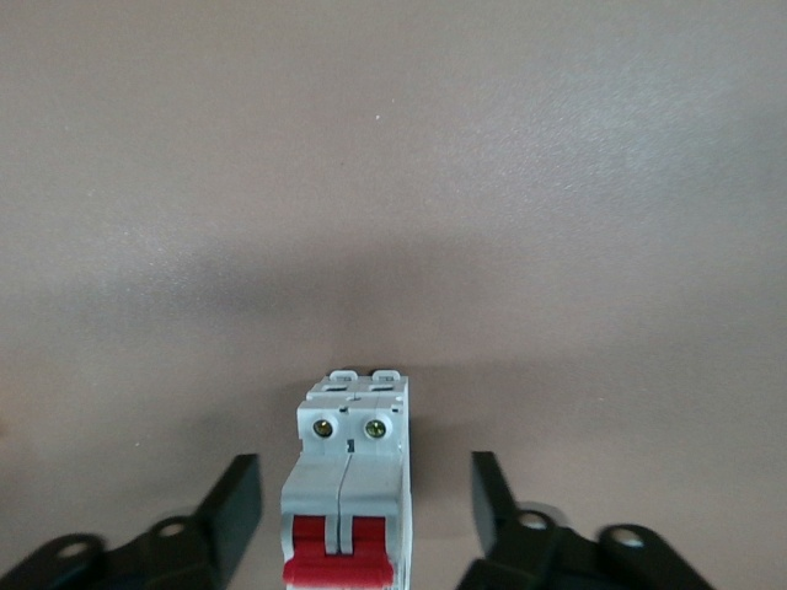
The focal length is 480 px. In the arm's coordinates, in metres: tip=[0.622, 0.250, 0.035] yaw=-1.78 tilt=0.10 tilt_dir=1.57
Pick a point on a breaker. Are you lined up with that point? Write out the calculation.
Breaker: pixel (352, 472)
Where the gripper would land: (365, 470)
Gap right in the image ≈ -0.002 m
Gap up in the image ≈ 0.006 m
Image right, in the arm's axes = (cos(yaw), sin(yaw)) = (cos(-1.78), sin(-1.78)) = (-0.208, -0.978)
Image up, in the arm's axes = (-sin(yaw), cos(yaw)) = (0.978, -0.208)
Move = gap right * image right + gap up * image up = -0.002 * (-0.208, -0.978) + 0.006 * (0.978, -0.208) = (0.006, 0.001) m
New position = tip + move = (0.622, 0.250) + (0.006, 0.001) = (0.628, 0.251) m
Length of the move = sqrt(0.006^2 + 0.001^2) = 0.006 m
Lined up (within 0.02 m)? 0.006 < 0.02, so yes
